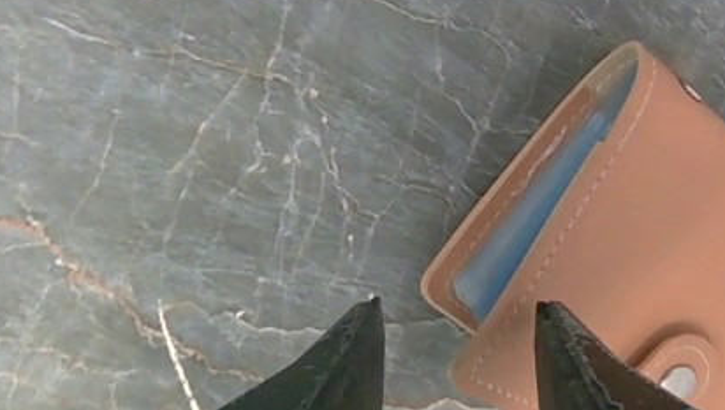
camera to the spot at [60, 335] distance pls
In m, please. 0.166
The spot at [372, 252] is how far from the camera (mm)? 170
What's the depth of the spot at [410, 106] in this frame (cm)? 16.2
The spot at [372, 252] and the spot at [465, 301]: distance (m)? 0.023
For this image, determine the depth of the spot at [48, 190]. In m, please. 0.157
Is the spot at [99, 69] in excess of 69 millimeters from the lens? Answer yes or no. yes
